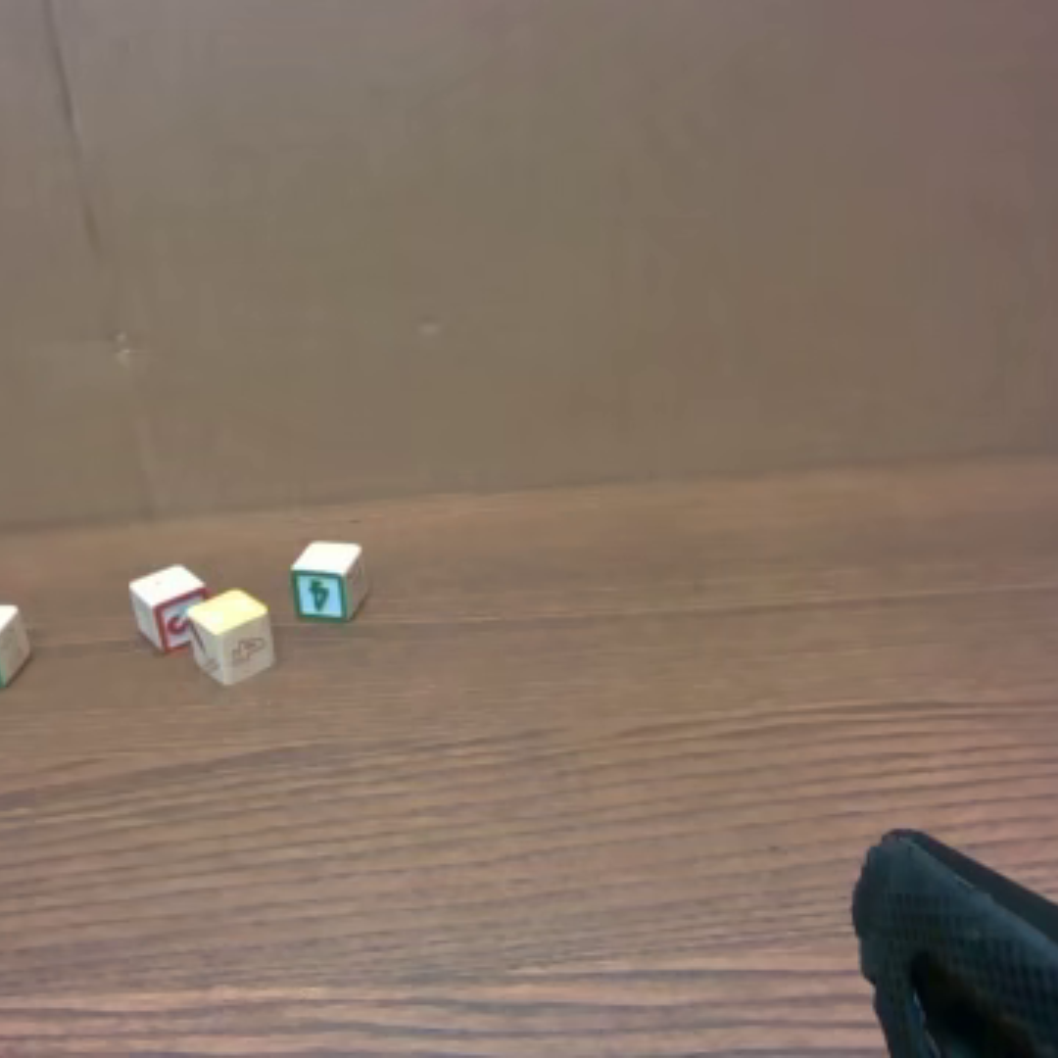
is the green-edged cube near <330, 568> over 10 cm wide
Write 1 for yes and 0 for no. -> 0
